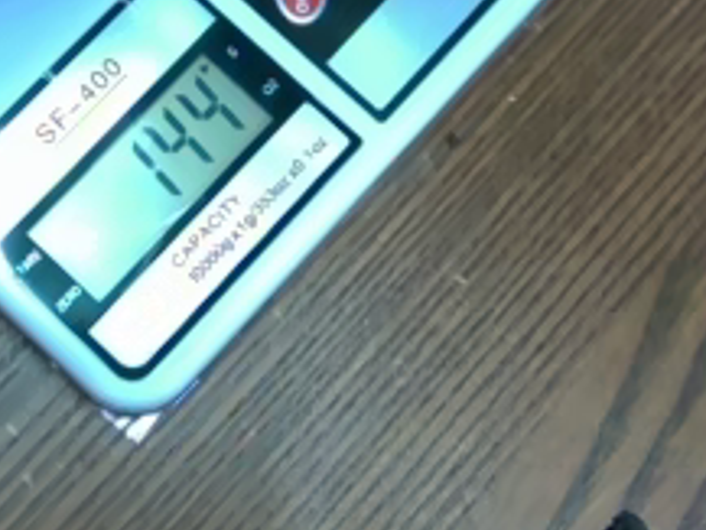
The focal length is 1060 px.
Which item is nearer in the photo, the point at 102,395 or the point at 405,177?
the point at 102,395

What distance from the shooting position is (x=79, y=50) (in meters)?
0.21

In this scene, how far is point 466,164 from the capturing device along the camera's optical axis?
24.0 cm

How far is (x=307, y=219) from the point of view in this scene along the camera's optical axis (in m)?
0.21

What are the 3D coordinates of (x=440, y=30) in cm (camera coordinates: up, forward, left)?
(4.9, 22.9, -1.7)

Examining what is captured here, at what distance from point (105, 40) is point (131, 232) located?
4.0 centimetres

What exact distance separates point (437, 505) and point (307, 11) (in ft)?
0.34

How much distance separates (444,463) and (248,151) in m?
0.07

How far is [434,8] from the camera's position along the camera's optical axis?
22.9cm

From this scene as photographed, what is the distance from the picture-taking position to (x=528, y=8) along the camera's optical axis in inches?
9.26

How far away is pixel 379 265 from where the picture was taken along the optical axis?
0.23 metres

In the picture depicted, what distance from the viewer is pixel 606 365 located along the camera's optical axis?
0.23 metres

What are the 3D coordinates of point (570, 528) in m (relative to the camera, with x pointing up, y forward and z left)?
(-0.052, 0.227, -0.041)

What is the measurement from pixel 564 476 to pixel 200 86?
0.349ft

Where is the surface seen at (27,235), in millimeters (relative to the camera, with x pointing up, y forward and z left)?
(6, 199, 63)

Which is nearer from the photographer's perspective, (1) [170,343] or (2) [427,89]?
(1) [170,343]

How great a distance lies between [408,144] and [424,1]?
3.1cm

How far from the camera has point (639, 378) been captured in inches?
9.29

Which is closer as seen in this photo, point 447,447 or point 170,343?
point 170,343

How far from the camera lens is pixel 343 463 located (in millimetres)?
220

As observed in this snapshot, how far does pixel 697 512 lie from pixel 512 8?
0.353 ft
